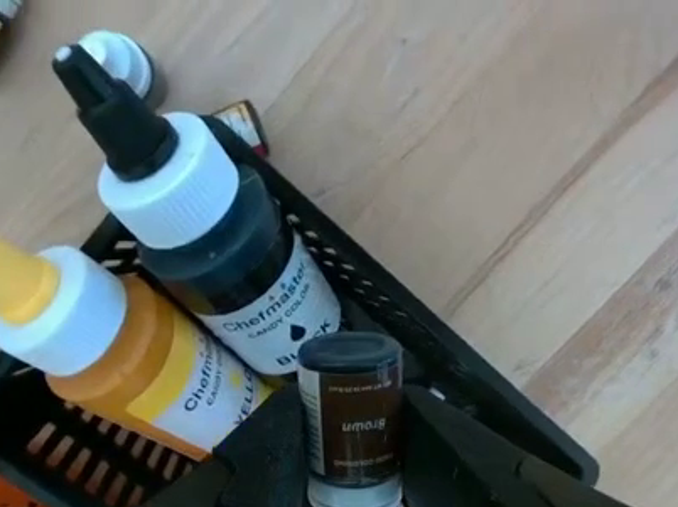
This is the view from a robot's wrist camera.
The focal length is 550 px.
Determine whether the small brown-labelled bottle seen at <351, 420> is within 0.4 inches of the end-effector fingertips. nope
